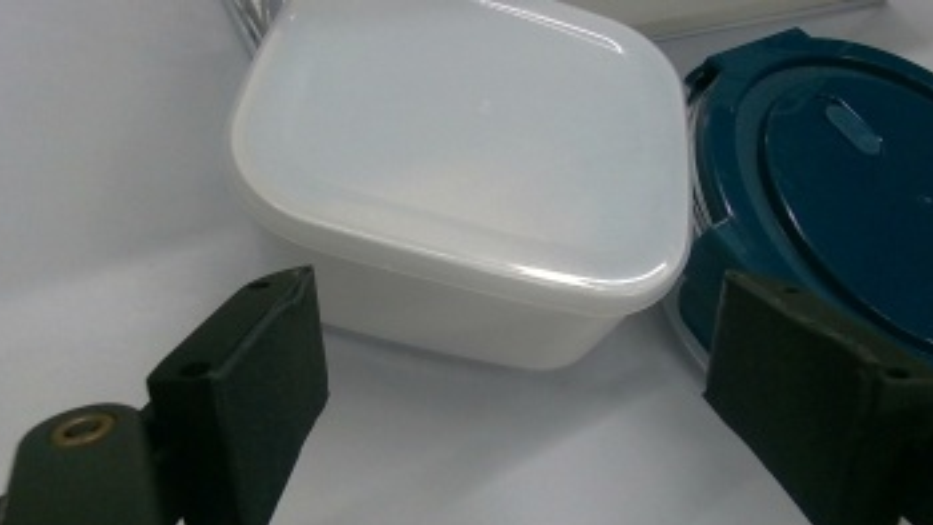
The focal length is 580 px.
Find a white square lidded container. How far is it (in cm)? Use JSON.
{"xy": [467, 174], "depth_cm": 14.9}
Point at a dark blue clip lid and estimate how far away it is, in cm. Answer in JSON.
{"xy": [894, 201], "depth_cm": 17.6}
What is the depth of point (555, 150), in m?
0.160
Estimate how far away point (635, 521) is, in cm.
18.2
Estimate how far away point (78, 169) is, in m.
0.193
